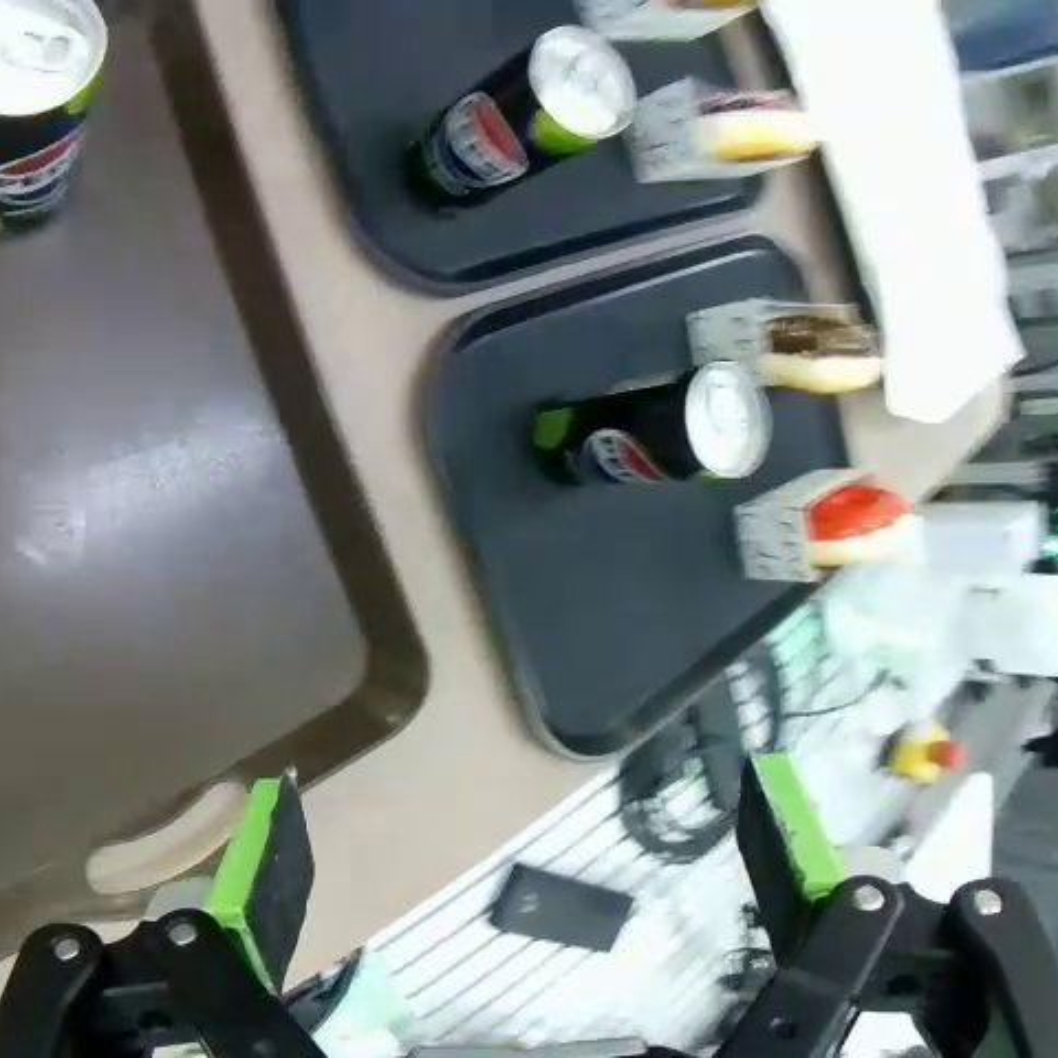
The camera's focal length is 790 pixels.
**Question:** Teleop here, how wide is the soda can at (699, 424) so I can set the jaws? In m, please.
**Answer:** It measures about 0.046 m.

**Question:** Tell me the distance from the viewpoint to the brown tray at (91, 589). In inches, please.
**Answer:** 11.8 in from the camera.

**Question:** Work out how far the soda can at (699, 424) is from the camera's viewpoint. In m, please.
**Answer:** 0.334 m or so.

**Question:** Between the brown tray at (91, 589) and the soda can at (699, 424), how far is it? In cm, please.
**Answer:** Approximately 26.8 cm.

